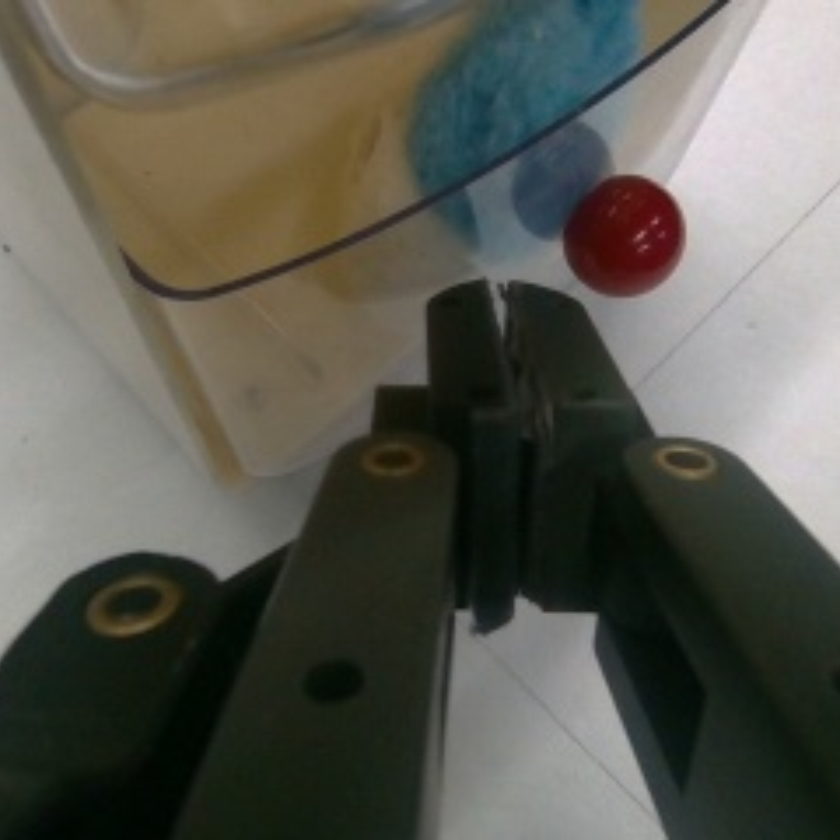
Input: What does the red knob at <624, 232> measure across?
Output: 0.018 metres
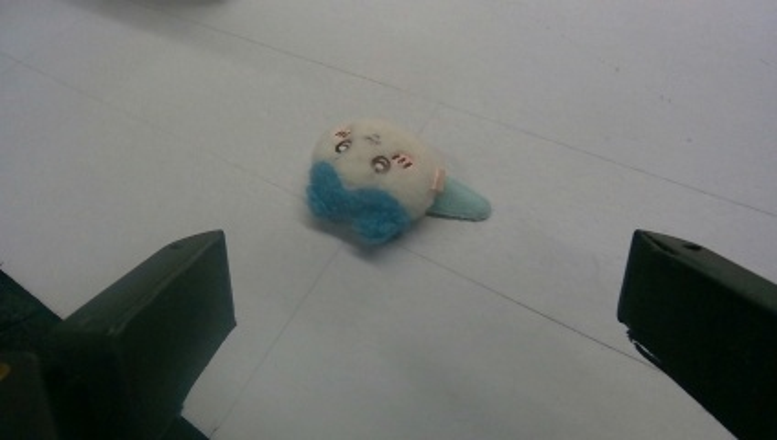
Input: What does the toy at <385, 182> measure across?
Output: 0.072 metres
